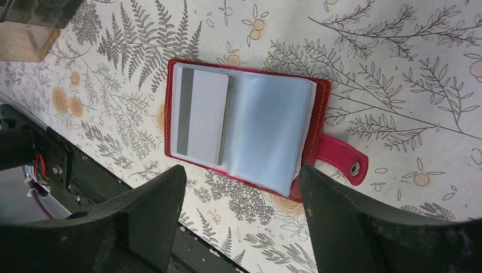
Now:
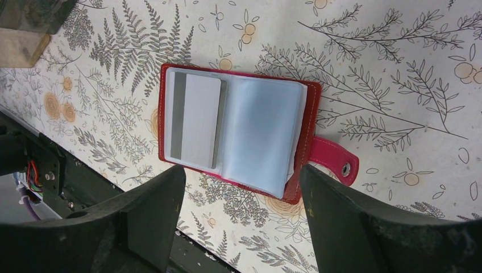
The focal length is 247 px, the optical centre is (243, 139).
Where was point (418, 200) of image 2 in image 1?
[427, 201]
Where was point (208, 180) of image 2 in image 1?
[214, 177]
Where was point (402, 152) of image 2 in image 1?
[413, 152]
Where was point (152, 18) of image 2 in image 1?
[160, 13]
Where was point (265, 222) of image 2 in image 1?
[270, 219]
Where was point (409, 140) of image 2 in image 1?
[420, 140]
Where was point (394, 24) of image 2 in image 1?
[407, 20]
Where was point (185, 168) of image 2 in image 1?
[189, 166]
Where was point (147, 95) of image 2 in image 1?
[154, 90]
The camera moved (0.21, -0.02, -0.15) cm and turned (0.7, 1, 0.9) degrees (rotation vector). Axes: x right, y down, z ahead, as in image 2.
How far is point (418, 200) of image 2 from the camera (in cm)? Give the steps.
Match in image 1: (427, 201)
Lens distortion: small
With the camera's turn undone = (427, 201) rotated by (-0.7, -1, -0.9) degrees = (422, 201)
Shift in x = 422 - 418 = 4 px, too small to triangulate
Estimated depth ≈ 17.6 cm
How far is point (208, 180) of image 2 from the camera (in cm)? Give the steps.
Match in image 1: (214, 177)
Lens distortion: small
With the camera's turn undone = (214, 177) rotated by (-0.7, -1, -0.9) degrees = (210, 181)
Shift in x = 210 - 208 = 2 px, too small to triangulate
Estimated depth ≈ 25.6 cm
